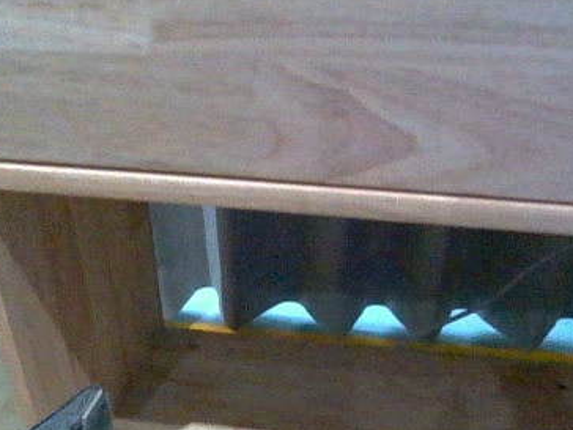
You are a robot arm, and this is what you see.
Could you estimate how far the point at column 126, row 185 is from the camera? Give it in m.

About 0.395 meters.

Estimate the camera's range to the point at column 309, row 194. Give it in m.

About 0.379 meters.

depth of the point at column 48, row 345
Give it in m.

About 0.513 meters.

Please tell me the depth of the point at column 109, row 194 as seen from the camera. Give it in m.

About 0.400 meters.

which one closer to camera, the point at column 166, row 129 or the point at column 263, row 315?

The point at column 166, row 129.

